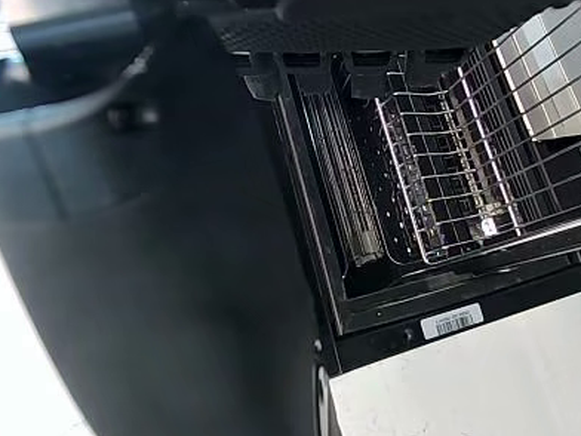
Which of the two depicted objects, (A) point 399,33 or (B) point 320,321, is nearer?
(A) point 399,33

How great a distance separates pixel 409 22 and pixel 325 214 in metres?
0.287

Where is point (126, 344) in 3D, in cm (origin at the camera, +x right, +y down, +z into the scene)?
(-1.9, 1.5, 5.6)

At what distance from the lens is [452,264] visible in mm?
356

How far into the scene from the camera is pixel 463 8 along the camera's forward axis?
0.060 metres

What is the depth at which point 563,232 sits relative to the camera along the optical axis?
0.280 meters

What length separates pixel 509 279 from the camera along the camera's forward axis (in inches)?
14.43

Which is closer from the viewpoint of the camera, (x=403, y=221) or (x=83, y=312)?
(x=83, y=312)

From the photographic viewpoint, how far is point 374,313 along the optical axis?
33.2 cm

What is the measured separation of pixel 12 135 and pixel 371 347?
30.7 centimetres

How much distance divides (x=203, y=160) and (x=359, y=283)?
0.304 meters

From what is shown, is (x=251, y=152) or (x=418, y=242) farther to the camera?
(x=418, y=242)

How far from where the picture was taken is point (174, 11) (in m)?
0.054

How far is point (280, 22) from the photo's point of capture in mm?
67

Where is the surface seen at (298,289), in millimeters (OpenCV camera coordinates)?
(1, 11, 68)

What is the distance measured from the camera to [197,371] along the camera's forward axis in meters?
0.060
